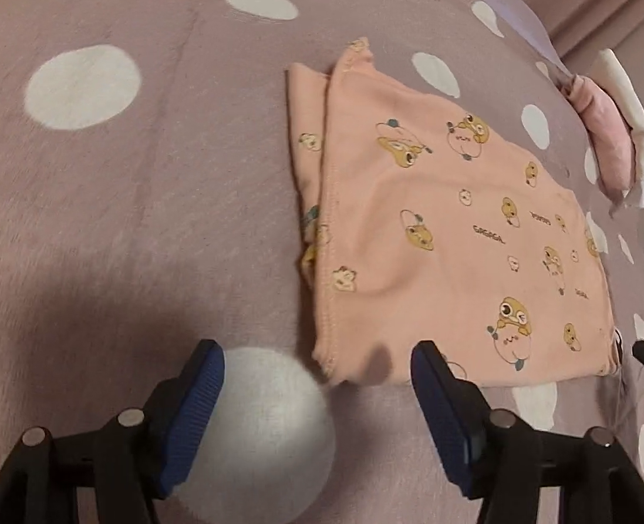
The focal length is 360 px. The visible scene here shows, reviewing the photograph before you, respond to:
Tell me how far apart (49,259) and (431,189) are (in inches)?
8.35

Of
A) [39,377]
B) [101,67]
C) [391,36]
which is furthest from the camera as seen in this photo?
[391,36]

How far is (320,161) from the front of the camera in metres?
0.184

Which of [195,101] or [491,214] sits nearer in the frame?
[195,101]

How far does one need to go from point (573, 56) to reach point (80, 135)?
1.639m

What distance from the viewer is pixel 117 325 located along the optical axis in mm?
109

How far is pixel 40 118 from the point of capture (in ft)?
0.381

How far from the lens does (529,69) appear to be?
0.404 m

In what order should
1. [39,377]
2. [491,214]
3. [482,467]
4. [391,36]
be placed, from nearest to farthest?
[482,467]
[39,377]
[491,214]
[391,36]

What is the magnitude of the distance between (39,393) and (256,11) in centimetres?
28.9

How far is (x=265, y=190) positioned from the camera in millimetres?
165

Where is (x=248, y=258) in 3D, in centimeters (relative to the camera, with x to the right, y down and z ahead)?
(-3.1, -0.2, 14.6)

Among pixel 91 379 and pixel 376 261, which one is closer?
pixel 91 379

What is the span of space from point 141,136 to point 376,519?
19.3 centimetres

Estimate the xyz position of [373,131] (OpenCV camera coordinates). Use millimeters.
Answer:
(33, -84, 220)

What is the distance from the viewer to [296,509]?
10.8cm

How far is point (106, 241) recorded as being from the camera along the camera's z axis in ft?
0.385

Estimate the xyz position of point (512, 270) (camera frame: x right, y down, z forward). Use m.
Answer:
(0.136, 0.007, 0.230)

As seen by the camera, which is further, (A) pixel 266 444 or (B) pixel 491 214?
(B) pixel 491 214

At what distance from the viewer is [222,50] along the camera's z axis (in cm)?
19.5

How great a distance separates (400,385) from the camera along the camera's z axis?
148mm

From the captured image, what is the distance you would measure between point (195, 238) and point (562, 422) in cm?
25.9

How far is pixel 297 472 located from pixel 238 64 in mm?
220
